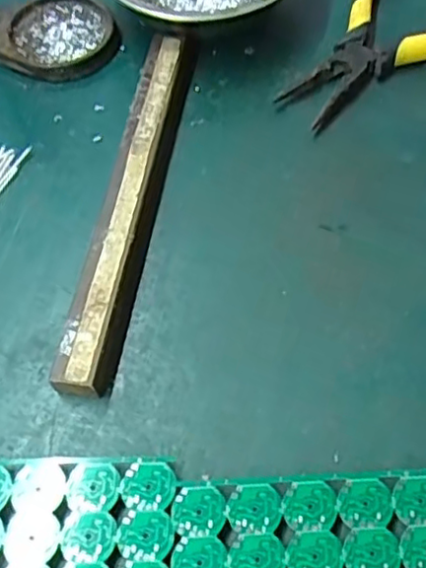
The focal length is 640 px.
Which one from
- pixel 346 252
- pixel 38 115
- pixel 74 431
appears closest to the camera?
pixel 74 431

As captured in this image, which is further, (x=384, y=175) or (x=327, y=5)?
(x=327, y=5)

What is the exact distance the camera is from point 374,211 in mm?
335

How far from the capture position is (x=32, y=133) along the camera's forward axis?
1.189ft

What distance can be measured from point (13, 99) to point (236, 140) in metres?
0.132

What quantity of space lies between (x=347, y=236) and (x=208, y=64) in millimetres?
140

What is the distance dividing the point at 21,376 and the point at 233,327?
0.325 ft

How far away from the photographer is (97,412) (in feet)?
0.933

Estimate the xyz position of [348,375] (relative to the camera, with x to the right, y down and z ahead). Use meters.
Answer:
(0.062, 0.042, 0.287)

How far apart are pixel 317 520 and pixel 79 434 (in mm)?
107

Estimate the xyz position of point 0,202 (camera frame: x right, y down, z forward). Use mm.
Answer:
(-111, -43, 341)

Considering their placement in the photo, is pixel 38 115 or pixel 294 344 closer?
pixel 294 344

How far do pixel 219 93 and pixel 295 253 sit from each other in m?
0.115

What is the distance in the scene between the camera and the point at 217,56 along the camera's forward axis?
38.4cm

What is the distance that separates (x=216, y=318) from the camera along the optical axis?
305 millimetres

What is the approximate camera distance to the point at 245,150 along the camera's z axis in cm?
35.7

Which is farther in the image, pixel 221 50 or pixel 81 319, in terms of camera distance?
pixel 221 50

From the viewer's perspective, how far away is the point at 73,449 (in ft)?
0.906

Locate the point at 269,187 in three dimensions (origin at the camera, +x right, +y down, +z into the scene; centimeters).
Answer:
(3.1, -5.2, 34.5)

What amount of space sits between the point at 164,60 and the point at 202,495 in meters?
0.239

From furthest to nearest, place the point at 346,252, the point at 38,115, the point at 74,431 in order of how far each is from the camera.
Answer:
the point at 38,115 → the point at 346,252 → the point at 74,431

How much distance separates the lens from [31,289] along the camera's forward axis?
317 mm

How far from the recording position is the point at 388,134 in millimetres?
356
